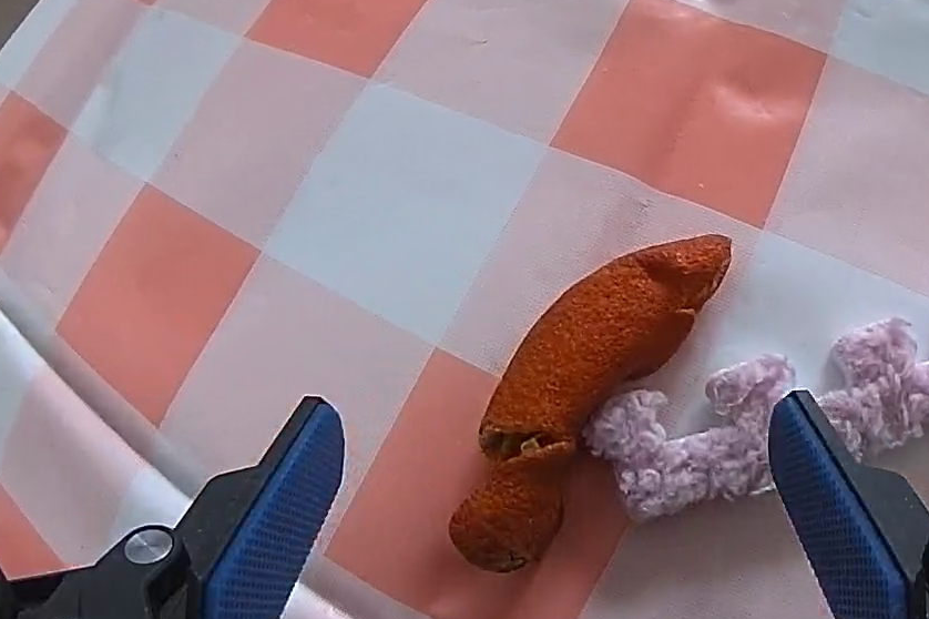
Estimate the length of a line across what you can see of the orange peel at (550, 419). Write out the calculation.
True size ≈ 7.4 cm
Edges: (461, 556), (668, 242)
Size in pixels = √((668 − 461)² + (556 − 242)²) = 376 px
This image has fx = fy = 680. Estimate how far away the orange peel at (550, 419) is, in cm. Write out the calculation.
Depth = focal length × true size ÷ size in pixels = 680 × 7.4 ÷ 376 = 13.4 cm
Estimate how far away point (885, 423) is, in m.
0.123
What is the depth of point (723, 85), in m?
0.169
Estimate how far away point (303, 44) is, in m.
0.193
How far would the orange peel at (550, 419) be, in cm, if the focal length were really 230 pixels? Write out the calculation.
Depth = focal length × true size ÷ size in pixels = 230 × 7.4 ÷ 376 = 4.5 cm
